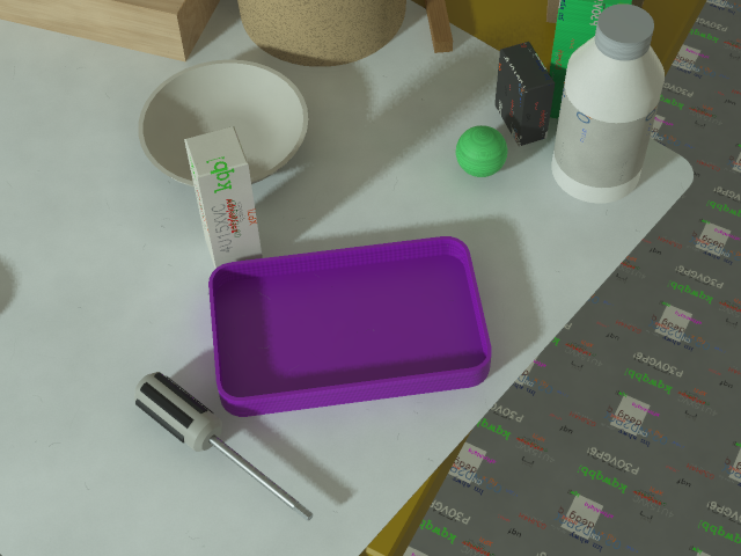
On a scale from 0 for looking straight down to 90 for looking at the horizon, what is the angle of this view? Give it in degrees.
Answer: 35 degrees
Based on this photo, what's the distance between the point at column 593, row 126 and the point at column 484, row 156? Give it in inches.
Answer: 2.8 in
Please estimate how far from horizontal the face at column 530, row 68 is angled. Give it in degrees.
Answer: 0 degrees
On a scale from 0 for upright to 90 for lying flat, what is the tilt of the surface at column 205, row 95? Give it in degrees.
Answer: 51 degrees
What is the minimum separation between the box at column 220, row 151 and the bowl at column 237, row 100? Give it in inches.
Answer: 0.6 in
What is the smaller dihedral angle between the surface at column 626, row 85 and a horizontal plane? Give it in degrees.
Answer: 60 degrees
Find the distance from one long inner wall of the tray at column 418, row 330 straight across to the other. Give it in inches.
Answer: 3.4 in
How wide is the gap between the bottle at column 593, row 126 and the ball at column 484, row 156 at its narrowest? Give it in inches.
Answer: 1.1 in
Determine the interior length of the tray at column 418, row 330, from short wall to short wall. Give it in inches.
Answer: 5.7 in
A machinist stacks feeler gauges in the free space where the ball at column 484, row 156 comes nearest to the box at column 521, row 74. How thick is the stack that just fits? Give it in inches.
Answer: 0.5 in
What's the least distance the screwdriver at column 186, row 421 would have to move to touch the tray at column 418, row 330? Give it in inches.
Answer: 0.3 in
